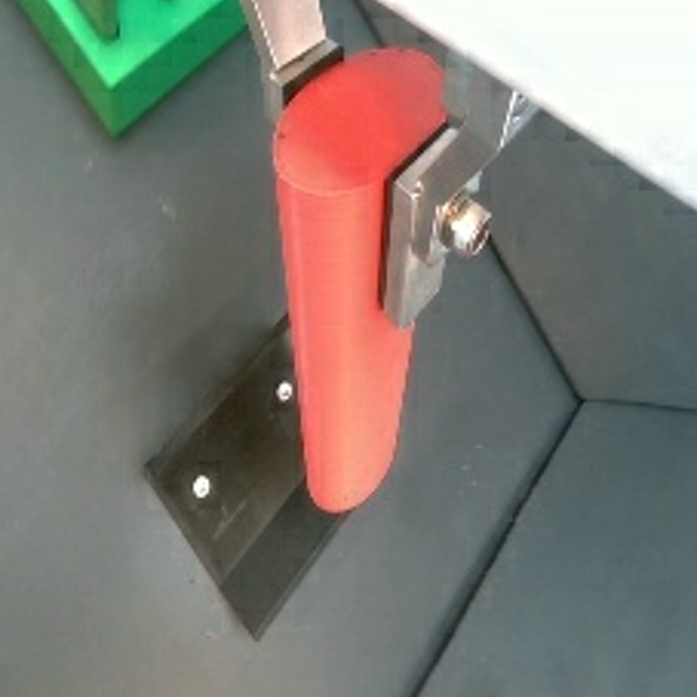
What's the range from the camera to the spot at pixel (142, 225)? In metres, please.
about 0.335 meters
Which is closer: the spot at pixel (342, 376), the spot at pixel (176, 333)?
the spot at pixel (342, 376)
I need to know: is the spot at pixel (597, 234) over 0.59 meters from the camera? Answer yes or no.
no
Depth to the spot at pixel (330, 145), please. In metres, please.
about 0.116 meters
Which is more close to camera, the spot at pixel (495, 339) or the spot at pixel (81, 621)?
the spot at pixel (81, 621)
Estimate the true distance between the spot at pixel (176, 333) and the spot at pixel (495, 339). In metres, please.
about 0.280 meters
